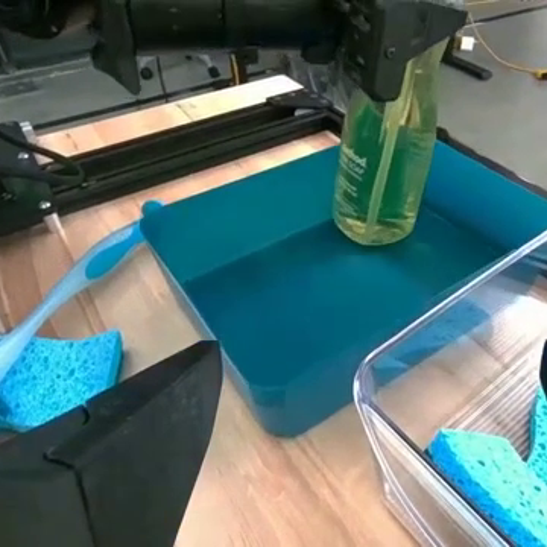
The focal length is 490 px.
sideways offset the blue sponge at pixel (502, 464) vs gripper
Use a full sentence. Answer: The lateral shift required before the jaws line up with the blue sponge at pixel (502, 464) is 66 millimeters to the right.
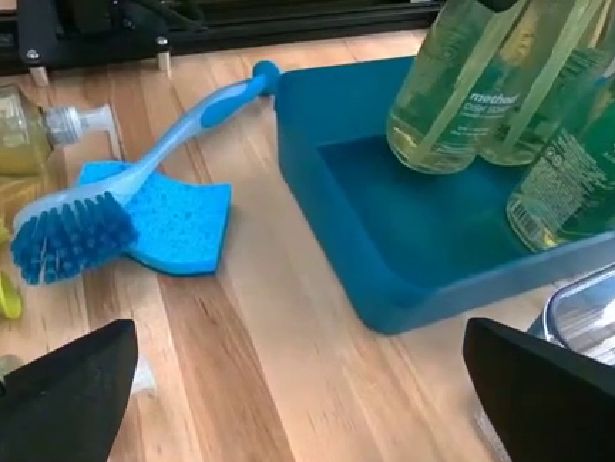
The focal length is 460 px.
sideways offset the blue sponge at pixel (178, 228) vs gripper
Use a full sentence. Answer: The lateral shift required before the jaws line up with the blue sponge at pixel (178, 228) is 65 millimeters to the left.
